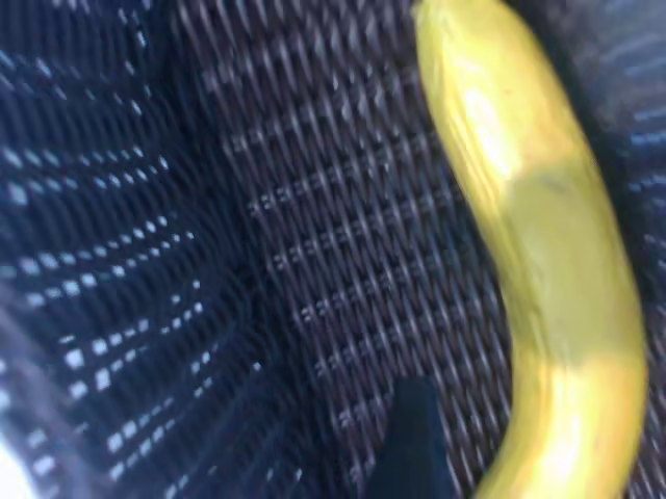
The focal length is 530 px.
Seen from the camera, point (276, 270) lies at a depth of 22.3 centimetres.
